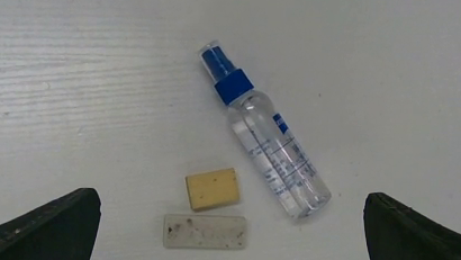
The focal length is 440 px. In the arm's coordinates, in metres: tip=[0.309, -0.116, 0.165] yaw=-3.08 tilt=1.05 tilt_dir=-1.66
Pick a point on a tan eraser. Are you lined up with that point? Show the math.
Tan eraser: at (213, 188)
Going straight down, the gripper lands at: (177, 207)
Offset right in the image ~ 0.022 m
Offset up in the image ~ 0.013 m
Image right, in the arm's axes = (cos(yaw), sin(yaw)) = (cos(-3.08), sin(-3.08)) = (-0.998, -0.062)
Image up, in the arm's axes = (-sin(yaw), cos(yaw)) = (0.062, -0.998)
Move = offset right * image right + offset up * image up = 0.022 * (-0.998, -0.062) + 0.013 * (0.062, -0.998) = (-0.021, -0.014) m
Target = tip + move = (0.309, -0.116) + (-0.021, -0.014) = (0.288, -0.130) m
Distance to move = sqrt((-0.021)**2 + (-0.014)**2) = 0.025 m
Lined up (within 0.02 m)? 0.025 >= 0.02, so no
